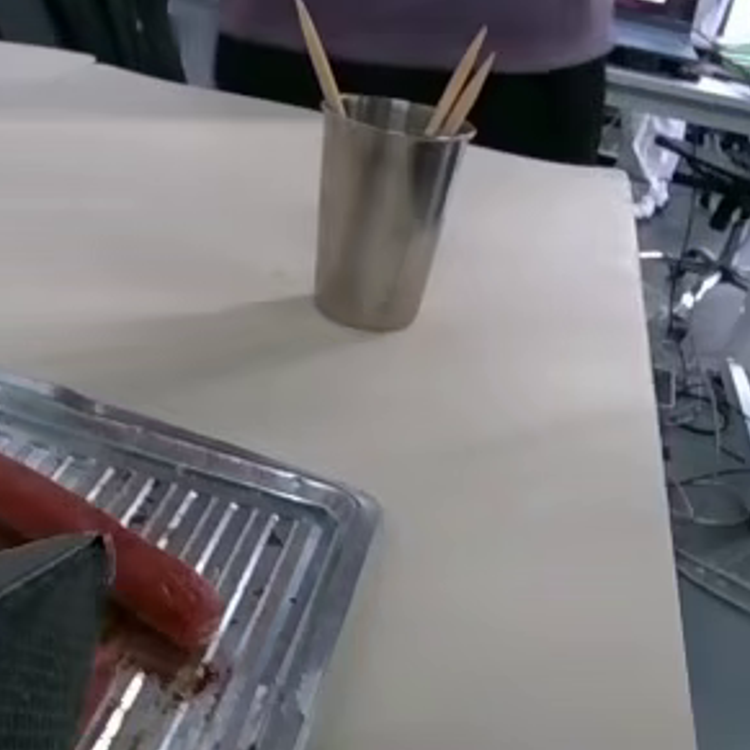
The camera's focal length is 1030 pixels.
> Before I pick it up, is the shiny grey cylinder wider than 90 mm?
No.
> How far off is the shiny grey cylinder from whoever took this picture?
410 mm.
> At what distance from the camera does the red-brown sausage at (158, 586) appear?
249 mm.
